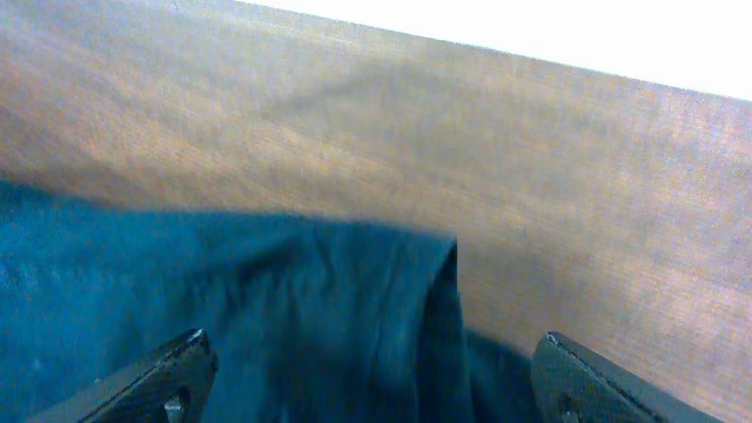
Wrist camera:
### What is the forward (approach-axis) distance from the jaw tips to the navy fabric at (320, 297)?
4.1 centimetres

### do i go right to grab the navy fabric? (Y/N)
N

